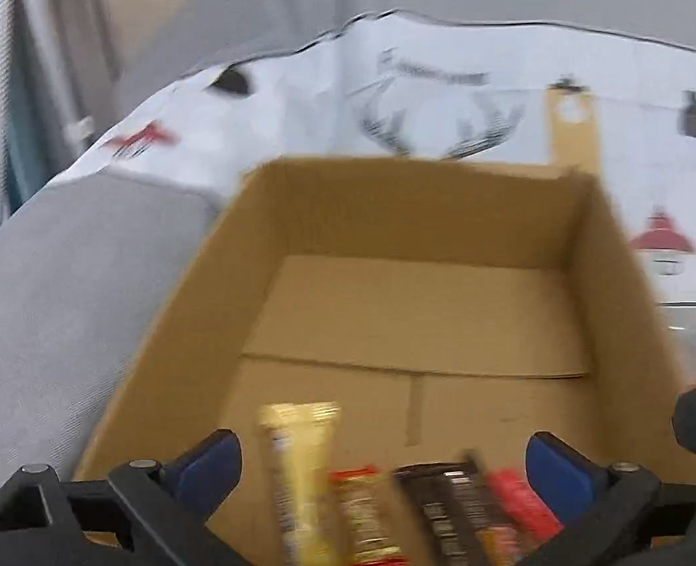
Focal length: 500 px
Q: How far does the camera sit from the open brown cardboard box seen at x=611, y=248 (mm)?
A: 321 mm from the camera.
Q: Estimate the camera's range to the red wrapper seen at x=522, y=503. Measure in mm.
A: I'd say 243 mm.
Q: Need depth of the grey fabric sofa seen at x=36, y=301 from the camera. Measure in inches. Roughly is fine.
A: Approximately 10 in.
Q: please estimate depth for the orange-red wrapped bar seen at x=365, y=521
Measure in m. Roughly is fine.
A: I'd say 0.25 m.
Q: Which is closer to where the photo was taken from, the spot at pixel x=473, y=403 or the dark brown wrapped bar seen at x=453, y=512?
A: The dark brown wrapped bar seen at x=453, y=512 is the nearer one.
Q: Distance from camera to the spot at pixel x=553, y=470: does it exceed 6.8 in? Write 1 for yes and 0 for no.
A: 0
